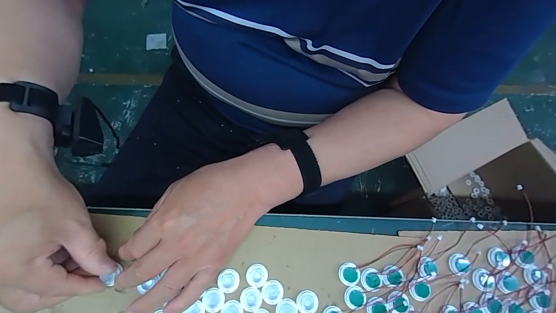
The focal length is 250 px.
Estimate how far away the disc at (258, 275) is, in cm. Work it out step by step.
Opposite edges: (257, 263), (257, 287)
True size ≈ 2.6 cm
Apparent size = 287 − 263 = 24 px
Depth = focal length × true size ÷ apparent size = 250 × 2.6 ÷ 24 = 27.1 cm
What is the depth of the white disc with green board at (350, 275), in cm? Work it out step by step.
Opposite edges: (349, 262), (349, 286)
True size ≈ 2.6 cm
Apparent size = 286 − 262 = 24 px
Depth = focal length × true size ÷ apparent size = 250 × 2.6 ÷ 24 = 27.1 cm
